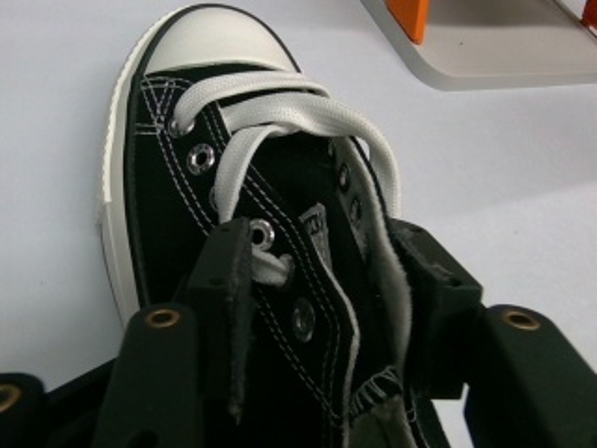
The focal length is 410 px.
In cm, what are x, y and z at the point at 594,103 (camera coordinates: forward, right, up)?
(33.9, 24.0, 9.8)

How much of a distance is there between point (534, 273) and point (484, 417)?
0.171 meters

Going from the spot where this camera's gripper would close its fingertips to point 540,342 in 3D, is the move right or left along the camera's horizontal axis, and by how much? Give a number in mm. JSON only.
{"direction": "right", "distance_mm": 34}

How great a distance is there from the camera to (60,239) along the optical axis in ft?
0.465

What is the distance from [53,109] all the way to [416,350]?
0.172 m

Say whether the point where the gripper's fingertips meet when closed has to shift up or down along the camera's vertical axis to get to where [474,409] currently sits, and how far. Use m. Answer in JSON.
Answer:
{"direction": "down", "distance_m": 0.025}

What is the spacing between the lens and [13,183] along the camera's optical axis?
0.479 ft

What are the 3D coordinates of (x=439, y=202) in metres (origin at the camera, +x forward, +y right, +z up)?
(0.217, 0.074, 0.011)

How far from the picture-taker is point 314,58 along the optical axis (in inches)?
9.68

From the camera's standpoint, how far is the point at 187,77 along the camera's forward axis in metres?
0.135

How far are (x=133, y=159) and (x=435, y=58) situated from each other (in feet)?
0.759

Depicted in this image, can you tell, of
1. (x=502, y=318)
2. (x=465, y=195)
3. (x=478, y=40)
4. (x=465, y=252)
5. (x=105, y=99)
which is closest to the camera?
(x=502, y=318)

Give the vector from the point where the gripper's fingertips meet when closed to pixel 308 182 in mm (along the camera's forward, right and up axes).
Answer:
(1, -1, 19)

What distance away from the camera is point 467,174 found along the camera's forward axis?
0.237 metres

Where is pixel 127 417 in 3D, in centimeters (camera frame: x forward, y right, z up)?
(4.9, -2.1, -2.4)

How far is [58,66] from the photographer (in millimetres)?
180

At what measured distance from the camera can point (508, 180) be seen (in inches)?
9.74

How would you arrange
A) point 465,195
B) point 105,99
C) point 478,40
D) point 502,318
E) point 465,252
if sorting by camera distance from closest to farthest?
point 502,318, point 105,99, point 465,252, point 465,195, point 478,40

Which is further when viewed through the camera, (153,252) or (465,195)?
(465,195)

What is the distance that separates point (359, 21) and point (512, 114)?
12.5 cm

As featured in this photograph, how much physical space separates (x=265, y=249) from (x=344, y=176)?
3.0cm

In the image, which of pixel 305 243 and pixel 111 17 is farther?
pixel 111 17

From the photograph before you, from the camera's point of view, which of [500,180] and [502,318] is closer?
[502,318]

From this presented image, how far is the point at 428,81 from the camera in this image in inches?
10.63

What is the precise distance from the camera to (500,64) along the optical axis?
0.303 metres

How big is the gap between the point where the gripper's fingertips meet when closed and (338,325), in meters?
0.027

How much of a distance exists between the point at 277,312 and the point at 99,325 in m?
0.069
